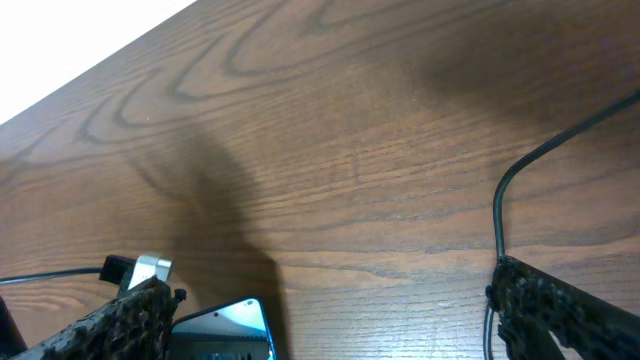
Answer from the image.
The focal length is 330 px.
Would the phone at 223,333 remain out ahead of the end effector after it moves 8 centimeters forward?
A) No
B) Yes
B
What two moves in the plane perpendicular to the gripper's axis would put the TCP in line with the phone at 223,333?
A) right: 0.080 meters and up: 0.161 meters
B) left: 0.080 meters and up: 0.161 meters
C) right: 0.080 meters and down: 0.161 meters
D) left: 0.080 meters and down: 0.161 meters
D
